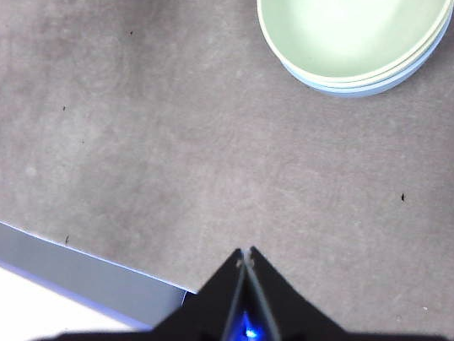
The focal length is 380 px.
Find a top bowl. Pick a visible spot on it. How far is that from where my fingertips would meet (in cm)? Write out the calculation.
Where the fingertips would meet: at (246, 257), depth ≈ 13.4 cm
Top bowl: at (342, 33), depth ≈ 34.4 cm
Forward = object depth - fingertip depth = 34.4 - 13.4 = 21.0 cm
Right of the fingertips ≈ 8.6 cm
Down from the fingertips ≈ -16.2 cm
Total distance = sqrt(forward^2 + right^2 + down^2) = sqrt(21.0^2 + 8.6^2 + (-16.2)^2) = 27.9 cm
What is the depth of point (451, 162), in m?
0.303
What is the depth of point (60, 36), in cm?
48.4
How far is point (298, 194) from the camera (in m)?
0.343
